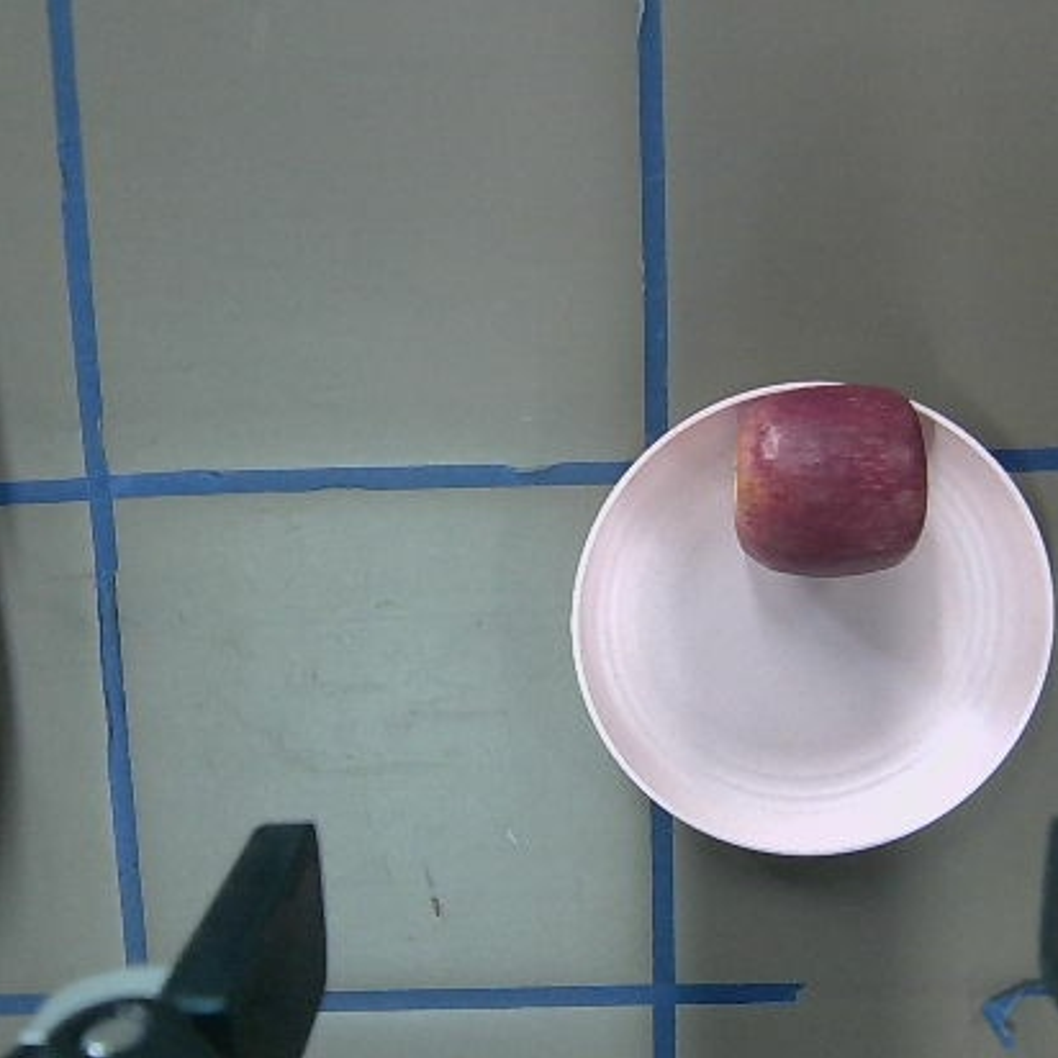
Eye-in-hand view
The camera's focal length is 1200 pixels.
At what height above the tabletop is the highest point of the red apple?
It reaches 3.2 inches.

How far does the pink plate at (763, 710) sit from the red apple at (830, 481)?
Roughly 5.0 inches.

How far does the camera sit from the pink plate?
About 20.4 inches.

